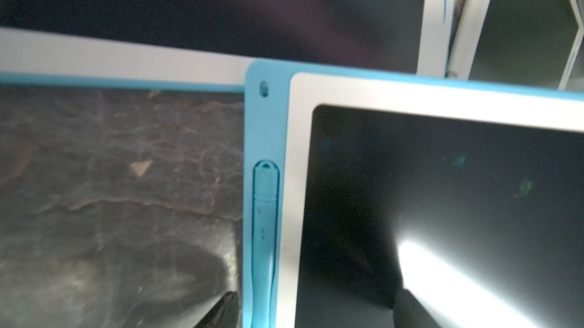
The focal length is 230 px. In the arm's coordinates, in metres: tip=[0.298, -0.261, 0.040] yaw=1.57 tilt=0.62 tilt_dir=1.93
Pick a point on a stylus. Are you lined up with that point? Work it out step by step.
Stylus: at (266, 172)
Where the gripper would land if it went straight down: (313, 304)
Offset right in the picture ≈ -0.013 m
Offset up in the picture ≈ 0.054 m
Picture right, in the arm's axes = (cos(yaw), sin(yaw)) = (cos(1.57), sin(1.57)) = (0.001, 1.000)
Picture up, in the arm's axes = (-sin(yaw), cos(yaw)) = (-1.000, 0.001)
Move = offset right × picture right + offset up × picture up = -0.013 × (0.001, 1.000) + 0.054 × (-1.000, 0.001) = (-0.054, -0.013) m
Target = tip + move = (0.298, -0.261) + (-0.054, -0.013) = (0.244, -0.274) m
Distance to move = √((-0.054)² + (-0.013)²) = 0.056 m
Lined up (within 0.02 m)? 0.056 ≥ 0.02, so no
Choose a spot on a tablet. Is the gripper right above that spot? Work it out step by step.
Tablet: at (454, 191)
Where the gripper would land if it went straight down: (313, 304)
Offset right in the picture ≈ 0.046 m
Offset up in the picture ≈ 0.046 m
Picture right, in the arm's axes = (cos(yaw), sin(yaw)) = (cos(1.57), sin(1.57)) = (0.001, 1.000)
Picture up, in the arm's axes = (-sin(yaw), cos(yaw)) = (-1.000, 0.001)
Move = offset right × picture right + offset up × picture up = 0.046 × (0.001, 1.000) + 0.046 × (-1.000, 0.001) = (-0.046, 0.046) m
Target = tip + move = (0.298, -0.261) + (-0.046, 0.046) = (0.252, -0.215) m
Distance to move = √((-0.046)² + 0.046²) = 0.065 m
Lined up (within 0.02 m)? 0.065 ≥ 0.02, so no
